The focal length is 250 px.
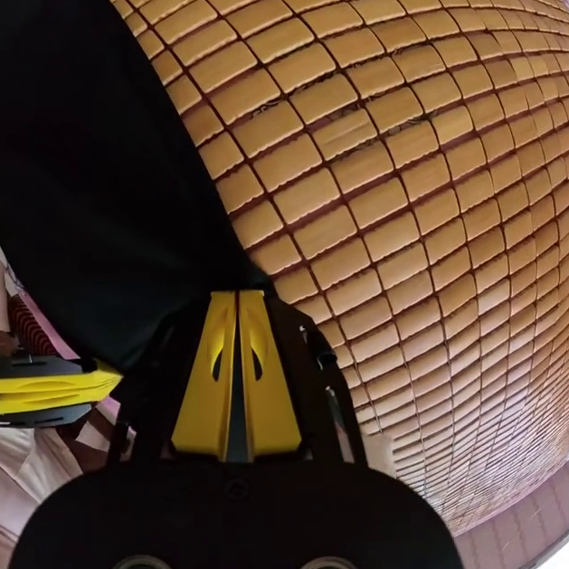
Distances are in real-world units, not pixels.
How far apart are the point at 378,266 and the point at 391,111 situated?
0.102 meters

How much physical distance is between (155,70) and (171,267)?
0.137 metres

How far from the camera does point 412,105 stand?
0.440ft

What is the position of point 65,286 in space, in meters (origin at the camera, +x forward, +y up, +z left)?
(0.146, 0.000, 0.166)

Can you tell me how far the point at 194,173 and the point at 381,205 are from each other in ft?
0.383

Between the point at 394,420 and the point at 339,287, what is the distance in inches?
5.88

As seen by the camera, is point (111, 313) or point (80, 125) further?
point (111, 313)

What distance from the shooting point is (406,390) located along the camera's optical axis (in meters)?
0.202

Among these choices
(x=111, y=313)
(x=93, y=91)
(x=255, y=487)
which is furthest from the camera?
(x=111, y=313)

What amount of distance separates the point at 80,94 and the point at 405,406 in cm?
35.7

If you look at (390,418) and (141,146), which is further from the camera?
(390,418)

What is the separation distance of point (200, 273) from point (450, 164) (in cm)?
18.7

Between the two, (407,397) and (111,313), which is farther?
(407,397)

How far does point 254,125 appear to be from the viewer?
0.441 feet

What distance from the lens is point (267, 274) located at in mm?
163

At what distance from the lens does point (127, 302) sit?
0.157 meters

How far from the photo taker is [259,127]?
0.135 m

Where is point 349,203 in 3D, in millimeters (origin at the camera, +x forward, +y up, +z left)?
(153, 50, -41)

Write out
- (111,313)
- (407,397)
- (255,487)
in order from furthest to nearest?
1. (407,397)
2. (111,313)
3. (255,487)

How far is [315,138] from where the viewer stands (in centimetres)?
13.9

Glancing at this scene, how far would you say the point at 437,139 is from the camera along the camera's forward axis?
142 mm

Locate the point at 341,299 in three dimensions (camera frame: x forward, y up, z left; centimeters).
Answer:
(17.2, -1.0, -3.9)

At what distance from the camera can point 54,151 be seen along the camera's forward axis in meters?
0.112
